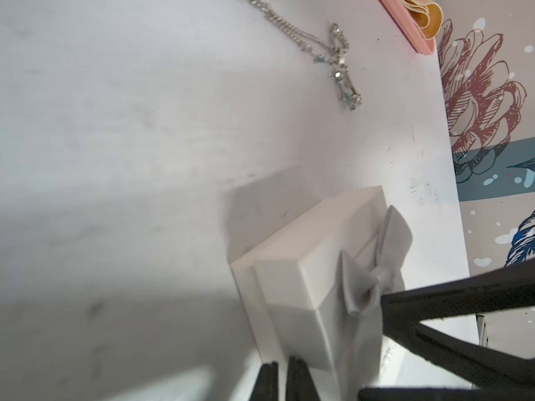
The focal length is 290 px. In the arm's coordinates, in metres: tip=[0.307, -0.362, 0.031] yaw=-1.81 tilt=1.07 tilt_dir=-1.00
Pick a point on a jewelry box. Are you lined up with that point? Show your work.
Jewelry box: at (290, 288)
Where the gripper would land if lowered vertically: (282, 373)
Gap right in the image ≈ -0.010 m, after correcting for the viewing angle (in raw pixels, the point is right of the landing spot)
Gap up in the image ≈ 0.026 m
Image right, in the arm's axes = (cos(yaw), sin(yaw)) = (cos(-1.81), sin(-1.81)) = (-0.237, -0.972)
Image up, in the arm's axes = (-sin(yaw), cos(yaw)) = (0.972, -0.237)
Move = gap right × image right + gap up × image up = -0.010 × (-0.237, -0.972) + 0.026 × (0.972, -0.237) = (0.028, 0.004) m
Target = tip + move = (0.307, -0.362) + (0.028, 0.004) = (0.335, -0.358) m
Length of the move = √(0.028² + 0.004²) = 0.028 m
Lined up (within 0.02 m)? 0.028 ≥ 0.02, so no
